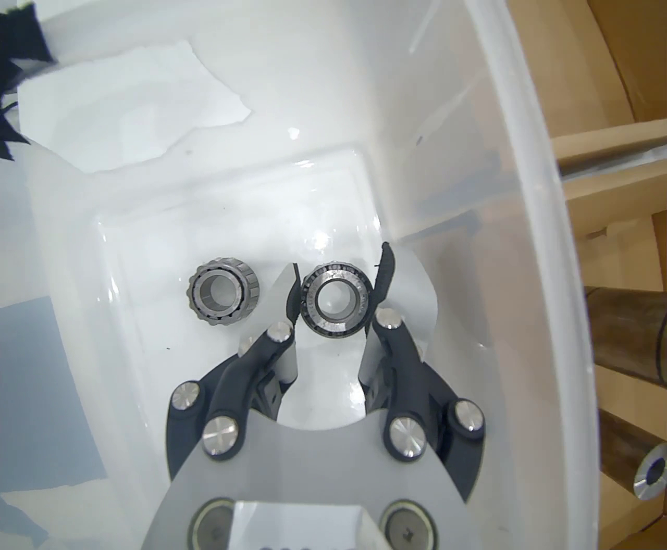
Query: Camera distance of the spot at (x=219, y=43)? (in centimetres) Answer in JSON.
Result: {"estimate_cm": 14.8}
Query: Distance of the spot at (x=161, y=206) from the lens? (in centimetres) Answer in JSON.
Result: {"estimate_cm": 14.7}
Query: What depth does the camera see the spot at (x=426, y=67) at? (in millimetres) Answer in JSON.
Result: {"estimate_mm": 81}
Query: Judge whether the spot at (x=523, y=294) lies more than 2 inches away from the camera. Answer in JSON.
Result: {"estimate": true}
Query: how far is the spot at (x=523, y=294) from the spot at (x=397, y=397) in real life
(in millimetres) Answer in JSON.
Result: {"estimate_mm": 46}
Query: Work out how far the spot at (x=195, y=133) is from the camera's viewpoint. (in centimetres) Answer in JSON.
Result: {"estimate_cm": 14.8}
